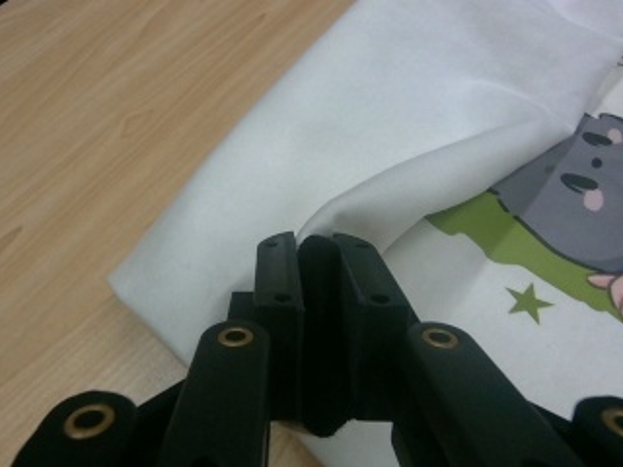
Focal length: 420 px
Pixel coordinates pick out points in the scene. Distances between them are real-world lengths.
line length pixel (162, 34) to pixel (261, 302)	0.230 m
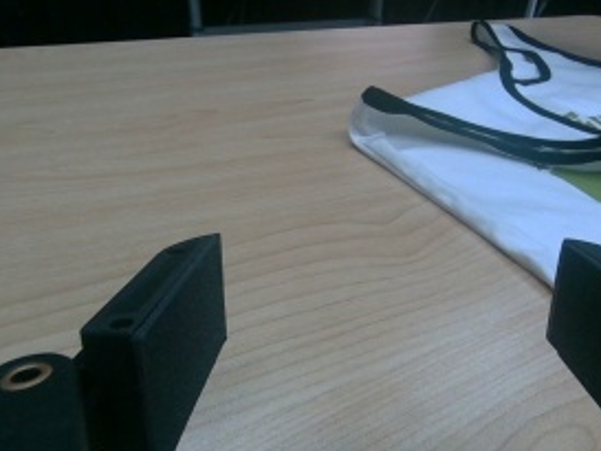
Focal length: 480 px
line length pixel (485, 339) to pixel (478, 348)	0.005 m
